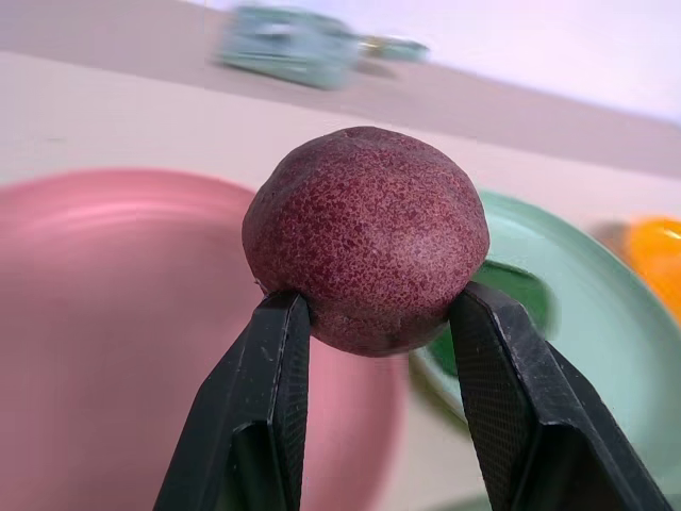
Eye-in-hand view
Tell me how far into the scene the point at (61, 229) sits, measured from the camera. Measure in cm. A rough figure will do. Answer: around 18 cm
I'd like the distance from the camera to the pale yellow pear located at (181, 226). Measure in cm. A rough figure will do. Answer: no pale yellow pear visible
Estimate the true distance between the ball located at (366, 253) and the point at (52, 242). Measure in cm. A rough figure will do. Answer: around 16 cm
